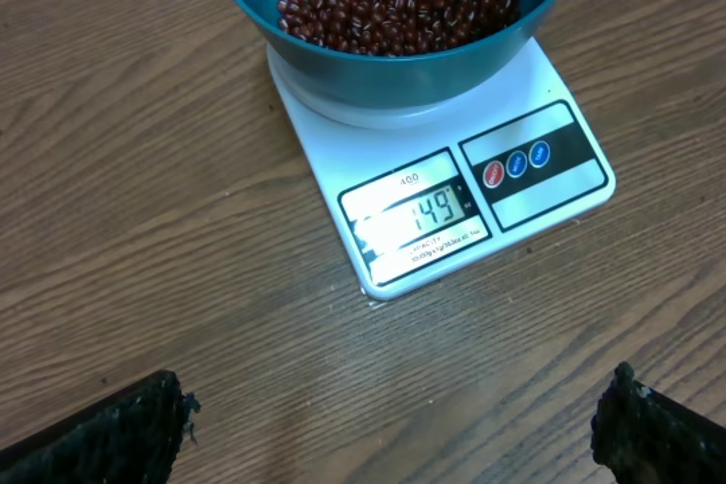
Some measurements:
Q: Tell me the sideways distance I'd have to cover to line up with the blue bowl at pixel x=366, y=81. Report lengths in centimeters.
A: About 1.3 cm to the left, I think.
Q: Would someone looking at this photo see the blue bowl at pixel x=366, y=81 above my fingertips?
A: Yes.
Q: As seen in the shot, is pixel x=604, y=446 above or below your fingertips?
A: In the shot, pixel x=604, y=446 is below the fingertips.
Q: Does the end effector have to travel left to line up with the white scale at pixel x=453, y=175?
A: no
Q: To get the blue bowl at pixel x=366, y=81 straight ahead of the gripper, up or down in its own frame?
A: Shift up.
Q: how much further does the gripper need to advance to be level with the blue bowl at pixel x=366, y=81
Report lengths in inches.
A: 4.8 in in the pointing direction.
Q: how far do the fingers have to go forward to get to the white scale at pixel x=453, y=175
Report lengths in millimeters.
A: 160 mm.
